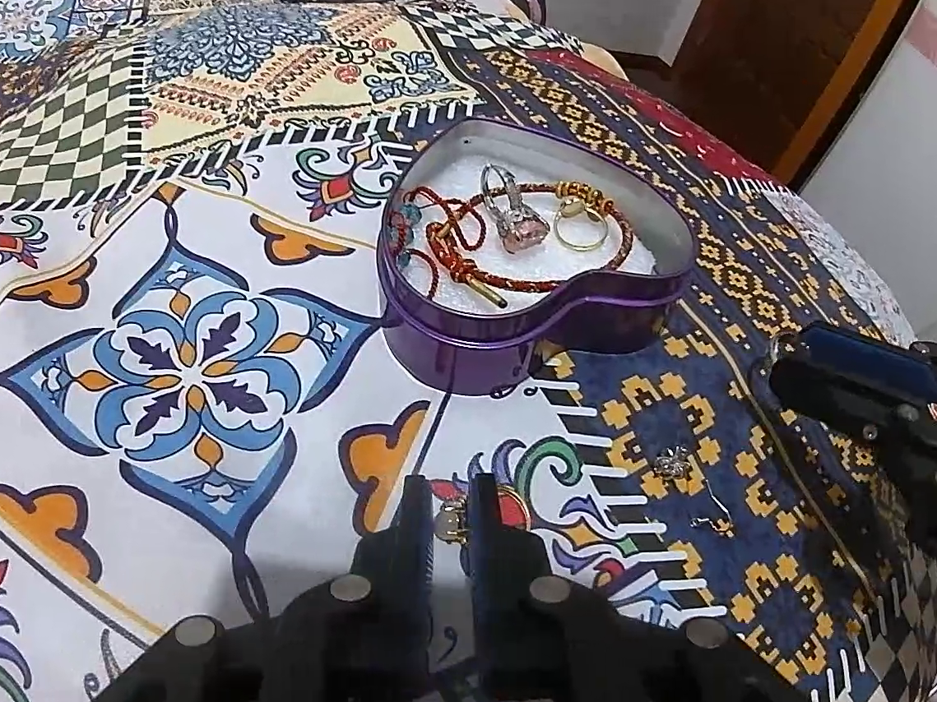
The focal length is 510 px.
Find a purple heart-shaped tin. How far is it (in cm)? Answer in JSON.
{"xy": [539, 320], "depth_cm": 12.9}
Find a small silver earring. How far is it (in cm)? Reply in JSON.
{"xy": [672, 464], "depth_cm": 14.1}
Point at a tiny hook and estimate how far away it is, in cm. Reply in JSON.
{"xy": [713, 523], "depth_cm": 13.1}
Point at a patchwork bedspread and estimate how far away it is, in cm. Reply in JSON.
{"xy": [189, 180], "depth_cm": 18.1}
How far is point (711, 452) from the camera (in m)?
0.144
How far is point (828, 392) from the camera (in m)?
0.120
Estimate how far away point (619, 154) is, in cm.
22.6
